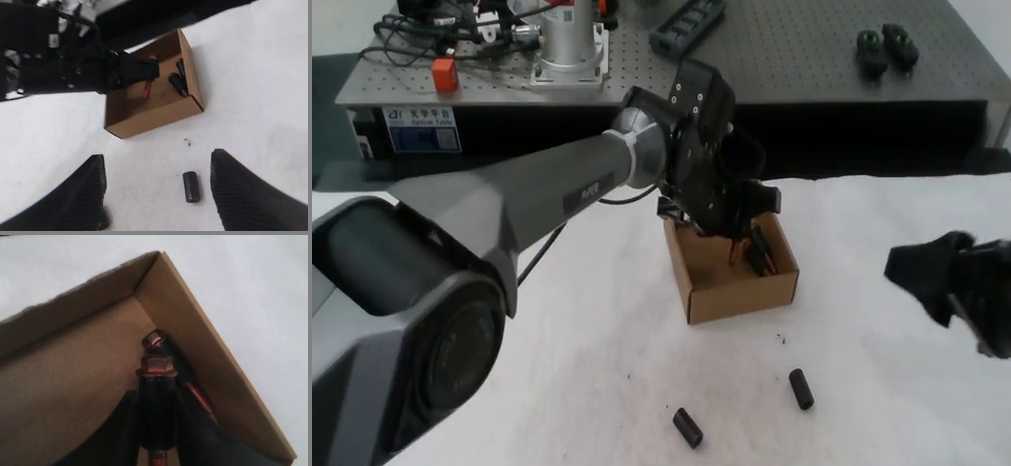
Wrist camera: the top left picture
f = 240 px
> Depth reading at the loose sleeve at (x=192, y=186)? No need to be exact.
32 cm
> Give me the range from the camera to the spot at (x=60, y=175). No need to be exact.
50 cm
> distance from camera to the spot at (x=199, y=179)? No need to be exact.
33 cm
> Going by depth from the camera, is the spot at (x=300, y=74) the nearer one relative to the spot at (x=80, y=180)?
No
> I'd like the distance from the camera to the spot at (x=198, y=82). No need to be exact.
43 cm
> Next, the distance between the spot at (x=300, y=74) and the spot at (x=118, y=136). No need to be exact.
31 cm
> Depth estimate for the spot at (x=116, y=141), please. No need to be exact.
46 cm
